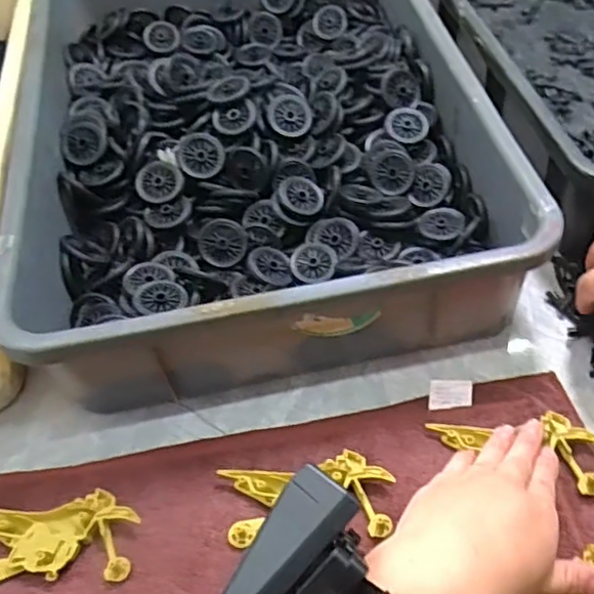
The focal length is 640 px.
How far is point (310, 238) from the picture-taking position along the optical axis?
52.6 centimetres

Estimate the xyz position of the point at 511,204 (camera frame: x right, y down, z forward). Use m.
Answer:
(0.153, -0.065, 0.448)

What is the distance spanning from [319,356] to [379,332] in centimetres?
4.7

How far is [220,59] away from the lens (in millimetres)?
725

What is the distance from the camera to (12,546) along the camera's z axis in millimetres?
386

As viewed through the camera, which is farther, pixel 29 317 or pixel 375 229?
pixel 375 229

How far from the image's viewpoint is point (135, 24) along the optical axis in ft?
2.445

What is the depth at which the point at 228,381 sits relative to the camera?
1.461 ft

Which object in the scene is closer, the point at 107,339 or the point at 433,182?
the point at 107,339

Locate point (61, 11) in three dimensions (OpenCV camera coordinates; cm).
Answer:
(-23.4, -28.4, 71.1)

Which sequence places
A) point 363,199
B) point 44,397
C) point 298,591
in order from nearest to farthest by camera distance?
point 298,591 < point 44,397 < point 363,199

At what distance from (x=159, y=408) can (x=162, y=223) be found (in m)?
0.155

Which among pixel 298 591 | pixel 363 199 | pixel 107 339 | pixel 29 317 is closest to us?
pixel 298 591

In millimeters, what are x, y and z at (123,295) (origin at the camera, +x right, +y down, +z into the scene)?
(-125, 1, 483)

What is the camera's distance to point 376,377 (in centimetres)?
45.1

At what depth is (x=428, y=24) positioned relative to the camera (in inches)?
22.83

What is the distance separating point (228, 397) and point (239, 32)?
18.18 inches

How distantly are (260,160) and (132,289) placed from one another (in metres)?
0.155

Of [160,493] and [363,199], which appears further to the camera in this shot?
[363,199]

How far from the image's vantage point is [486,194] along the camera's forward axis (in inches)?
19.63

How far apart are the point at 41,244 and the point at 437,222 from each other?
300 mm

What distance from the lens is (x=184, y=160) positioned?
54.9 centimetres

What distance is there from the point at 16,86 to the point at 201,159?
163mm
